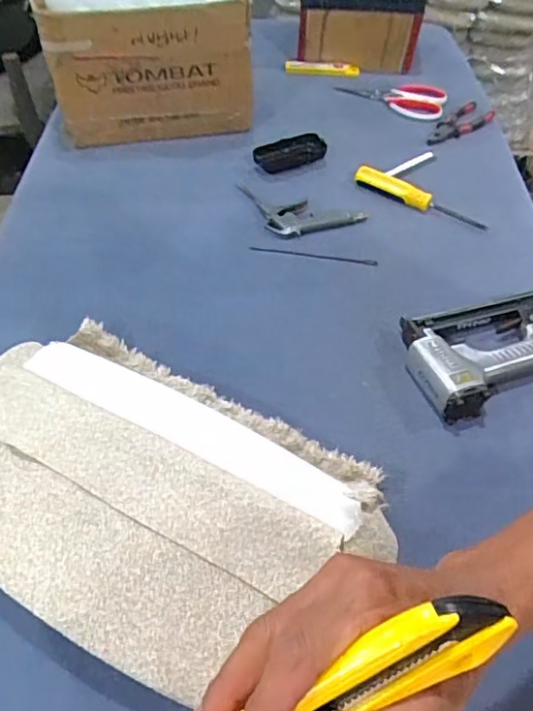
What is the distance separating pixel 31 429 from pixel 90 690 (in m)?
0.221

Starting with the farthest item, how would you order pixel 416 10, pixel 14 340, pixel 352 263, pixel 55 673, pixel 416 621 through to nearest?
pixel 416 10, pixel 352 263, pixel 14 340, pixel 55 673, pixel 416 621

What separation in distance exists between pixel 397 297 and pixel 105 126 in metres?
0.549

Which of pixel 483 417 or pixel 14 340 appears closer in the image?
pixel 483 417

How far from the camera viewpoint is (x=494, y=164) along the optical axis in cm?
90.1

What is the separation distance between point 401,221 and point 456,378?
1.006 feet

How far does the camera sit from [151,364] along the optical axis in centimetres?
62.5

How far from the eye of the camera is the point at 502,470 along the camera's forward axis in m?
0.571

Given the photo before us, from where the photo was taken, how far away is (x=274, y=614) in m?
0.257

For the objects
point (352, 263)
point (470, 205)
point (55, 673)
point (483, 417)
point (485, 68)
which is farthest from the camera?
point (485, 68)

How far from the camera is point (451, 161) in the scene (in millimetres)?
902

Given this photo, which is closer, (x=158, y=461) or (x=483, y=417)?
(x=158, y=461)

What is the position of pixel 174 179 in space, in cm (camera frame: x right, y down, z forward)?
(-14.0, -26.6, 87.0)

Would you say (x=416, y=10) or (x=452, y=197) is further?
(x=416, y=10)

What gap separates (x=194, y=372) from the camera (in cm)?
61.9

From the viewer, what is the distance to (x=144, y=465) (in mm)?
472

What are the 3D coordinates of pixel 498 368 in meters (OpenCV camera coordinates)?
(0.248, 0.015, 0.623)

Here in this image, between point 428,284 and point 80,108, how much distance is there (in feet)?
1.950

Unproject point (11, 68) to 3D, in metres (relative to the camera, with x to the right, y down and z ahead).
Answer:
(-0.727, -0.815, 1.623)

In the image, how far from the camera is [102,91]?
0.870 m

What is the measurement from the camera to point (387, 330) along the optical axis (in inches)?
26.70

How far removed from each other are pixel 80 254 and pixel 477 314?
0.509m

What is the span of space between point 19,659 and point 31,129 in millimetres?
1693
